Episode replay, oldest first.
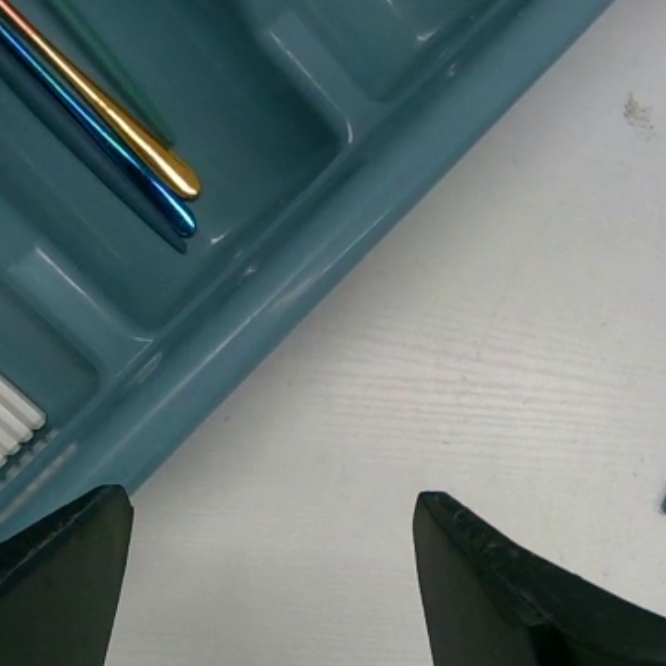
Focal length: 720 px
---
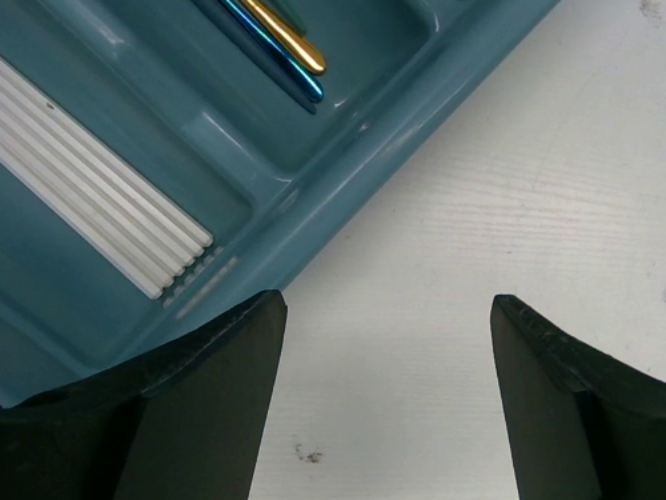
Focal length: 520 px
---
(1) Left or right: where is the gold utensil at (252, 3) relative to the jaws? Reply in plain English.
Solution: Aligning the TCP with the gold utensil at (252, 3) requires a shift to the left.
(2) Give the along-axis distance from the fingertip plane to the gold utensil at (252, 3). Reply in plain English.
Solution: Along where the gripper points, the separation between its tips and the gold utensil at (252, 3) is 18.2 centimetres.
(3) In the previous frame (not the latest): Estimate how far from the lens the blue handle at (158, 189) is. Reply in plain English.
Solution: The blue handle at (158, 189) is at a depth of 28.0 centimetres.
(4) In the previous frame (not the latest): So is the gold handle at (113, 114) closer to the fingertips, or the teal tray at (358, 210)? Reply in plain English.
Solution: The jaws are nearer to one of the gold handle at (113, 114) and the teal tray at (358, 210), namely the teal tray.
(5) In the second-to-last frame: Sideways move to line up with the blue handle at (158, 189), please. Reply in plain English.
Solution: The off-center distance of the blue handle at (158, 189) from the gripper centerline is 5.0 centimetres to the left.
